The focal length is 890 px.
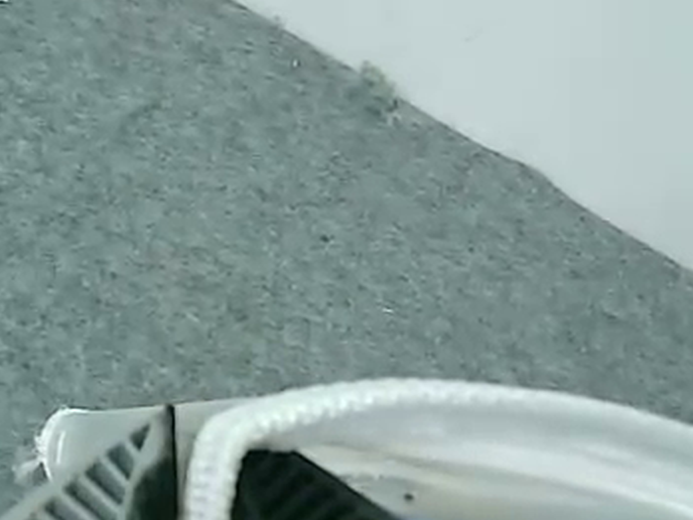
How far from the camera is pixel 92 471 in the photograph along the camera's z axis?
0.114 m

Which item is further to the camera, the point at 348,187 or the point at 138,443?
the point at 348,187

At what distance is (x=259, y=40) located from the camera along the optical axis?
0.459 meters

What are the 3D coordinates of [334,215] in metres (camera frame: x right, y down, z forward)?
(-0.005, -0.019, 0.395)

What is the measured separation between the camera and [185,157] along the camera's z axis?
0.394 m

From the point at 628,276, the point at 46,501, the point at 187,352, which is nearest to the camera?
the point at 46,501

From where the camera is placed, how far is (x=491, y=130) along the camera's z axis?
1.483 ft

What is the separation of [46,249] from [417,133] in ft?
0.634

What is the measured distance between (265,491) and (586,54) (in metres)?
0.349

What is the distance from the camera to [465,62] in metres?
0.445

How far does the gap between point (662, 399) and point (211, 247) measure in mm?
195

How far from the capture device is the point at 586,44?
419 mm

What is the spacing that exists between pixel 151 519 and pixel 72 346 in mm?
219

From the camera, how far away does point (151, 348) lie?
327 millimetres

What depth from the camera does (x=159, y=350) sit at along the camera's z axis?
0.327 m

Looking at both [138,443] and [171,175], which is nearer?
[138,443]

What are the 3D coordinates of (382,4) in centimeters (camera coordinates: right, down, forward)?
(1.7, -12.5, 45.2)

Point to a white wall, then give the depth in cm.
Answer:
[543,32], 42.4 cm
